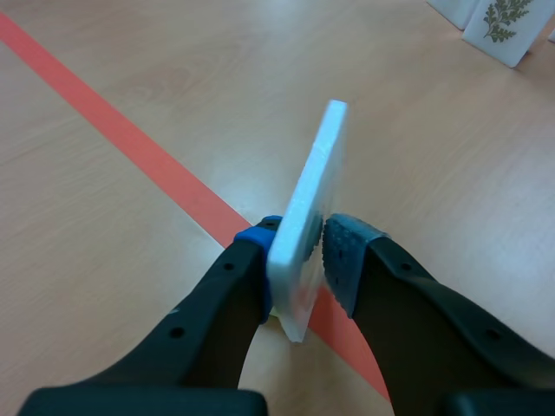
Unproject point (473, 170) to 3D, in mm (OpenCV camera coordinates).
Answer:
(111, -26, 194)

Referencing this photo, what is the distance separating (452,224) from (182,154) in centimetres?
15.0

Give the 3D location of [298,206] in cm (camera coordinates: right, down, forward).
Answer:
(0.5, -0.2, 10.0)

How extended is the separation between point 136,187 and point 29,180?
5.8 centimetres

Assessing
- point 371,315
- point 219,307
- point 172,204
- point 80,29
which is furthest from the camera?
point 80,29

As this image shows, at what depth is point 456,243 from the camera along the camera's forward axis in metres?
0.167

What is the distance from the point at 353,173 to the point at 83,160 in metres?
0.150

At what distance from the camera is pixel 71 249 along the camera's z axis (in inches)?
6.26

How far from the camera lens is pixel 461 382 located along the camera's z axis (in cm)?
6.4

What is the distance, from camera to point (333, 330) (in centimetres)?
14.3

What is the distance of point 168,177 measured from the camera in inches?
7.25

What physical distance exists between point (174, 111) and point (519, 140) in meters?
0.215

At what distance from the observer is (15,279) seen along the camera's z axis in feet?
0.493

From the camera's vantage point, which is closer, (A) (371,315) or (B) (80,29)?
(A) (371,315)

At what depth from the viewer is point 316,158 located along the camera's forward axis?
110 mm

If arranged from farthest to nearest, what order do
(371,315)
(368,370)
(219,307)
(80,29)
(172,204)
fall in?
1. (80,29)
2. (172,204)
3. (368,370)
4. (371,315)
5. (219,307)

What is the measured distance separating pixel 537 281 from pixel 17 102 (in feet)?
1.012

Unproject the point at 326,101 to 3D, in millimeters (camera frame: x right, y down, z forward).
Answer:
(30, -74, 222)

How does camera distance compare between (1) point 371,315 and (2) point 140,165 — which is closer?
(1) point 371,315

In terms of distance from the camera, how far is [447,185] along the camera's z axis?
0.613 ft

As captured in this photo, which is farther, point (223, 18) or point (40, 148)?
point (223, 18)

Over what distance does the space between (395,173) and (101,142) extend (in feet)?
0.556

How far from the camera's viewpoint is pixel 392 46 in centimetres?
26.0
